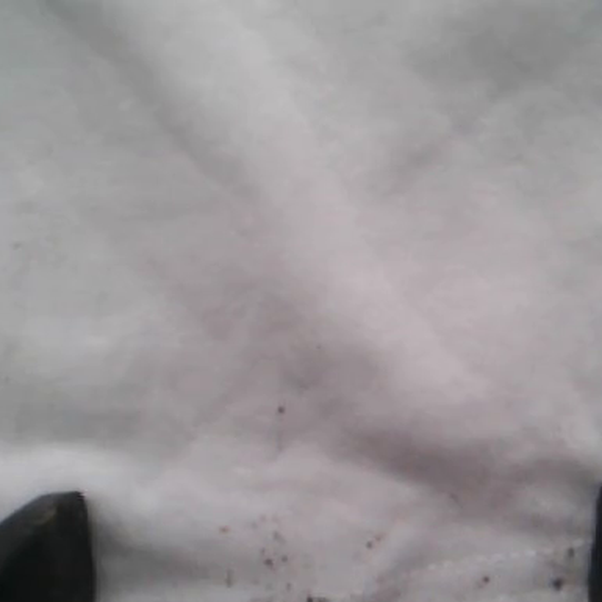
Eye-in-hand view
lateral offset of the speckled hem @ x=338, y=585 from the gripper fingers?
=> 1 mm to the left
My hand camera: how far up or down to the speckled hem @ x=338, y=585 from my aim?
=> 7 mm down
